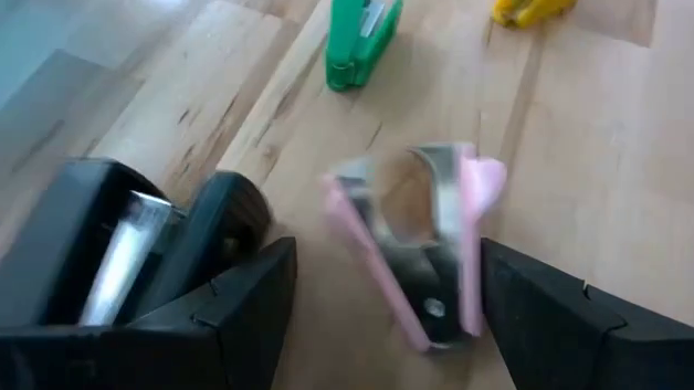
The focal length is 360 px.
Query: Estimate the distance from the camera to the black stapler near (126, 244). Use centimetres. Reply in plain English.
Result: Its depth is about 8.7cm.
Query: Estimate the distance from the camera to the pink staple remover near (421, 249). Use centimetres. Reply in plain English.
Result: Its depth is about 10.3cm.
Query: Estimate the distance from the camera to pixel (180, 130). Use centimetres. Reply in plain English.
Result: Its depth is about 13.0cm.
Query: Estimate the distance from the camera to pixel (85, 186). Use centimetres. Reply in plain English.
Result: Its depth is about 8.8cm.
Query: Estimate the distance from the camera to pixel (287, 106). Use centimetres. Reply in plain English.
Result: Its depth is about 13.4cm.
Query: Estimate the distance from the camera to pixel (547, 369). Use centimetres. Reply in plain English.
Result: Its depth is about 7.0cm.
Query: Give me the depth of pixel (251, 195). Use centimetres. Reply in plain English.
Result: Somewhere near 10.2cm.
